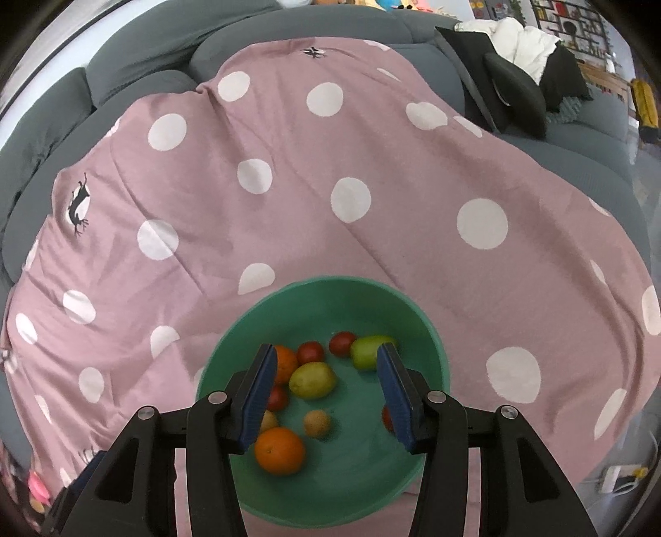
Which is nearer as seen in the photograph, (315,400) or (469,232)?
(315,400)

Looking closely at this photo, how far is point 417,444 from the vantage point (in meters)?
0.063

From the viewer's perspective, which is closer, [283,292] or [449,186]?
[283,292]

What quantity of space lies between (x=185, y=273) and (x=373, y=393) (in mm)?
333

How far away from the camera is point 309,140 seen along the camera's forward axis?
1.192 ft

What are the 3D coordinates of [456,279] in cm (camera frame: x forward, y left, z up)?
(28.0, -15.2, 0.4)

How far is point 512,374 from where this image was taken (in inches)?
7.59

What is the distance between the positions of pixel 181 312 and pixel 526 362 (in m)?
0.489

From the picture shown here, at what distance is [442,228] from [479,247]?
5.4cm

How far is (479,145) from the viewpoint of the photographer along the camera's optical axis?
265 millimetres

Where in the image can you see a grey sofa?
[145, 54]

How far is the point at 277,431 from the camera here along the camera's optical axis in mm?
187

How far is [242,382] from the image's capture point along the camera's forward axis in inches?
3.49

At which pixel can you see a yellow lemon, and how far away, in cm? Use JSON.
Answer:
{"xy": [312, 380], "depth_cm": 21.5}

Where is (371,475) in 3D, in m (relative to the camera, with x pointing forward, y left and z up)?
(0.162, -0.034, -0.157)

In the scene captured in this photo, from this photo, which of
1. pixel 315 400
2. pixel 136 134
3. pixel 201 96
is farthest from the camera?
pixel 201 96

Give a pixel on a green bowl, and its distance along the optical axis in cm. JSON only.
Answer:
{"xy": [331, 283], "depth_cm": 22.9}

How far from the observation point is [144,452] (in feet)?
0.152

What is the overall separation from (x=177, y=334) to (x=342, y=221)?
334 millimetres

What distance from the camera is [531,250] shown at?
23.0cm
